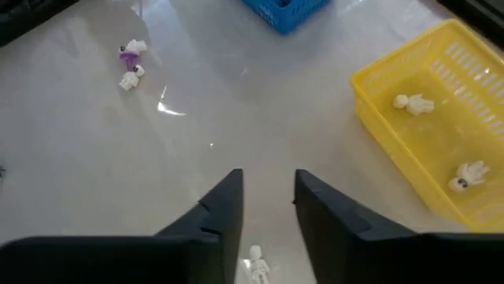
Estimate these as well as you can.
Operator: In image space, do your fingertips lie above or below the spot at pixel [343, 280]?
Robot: above
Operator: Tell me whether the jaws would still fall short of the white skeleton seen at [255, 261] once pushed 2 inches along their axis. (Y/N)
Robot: Y
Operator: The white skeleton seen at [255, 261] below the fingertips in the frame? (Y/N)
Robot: Y
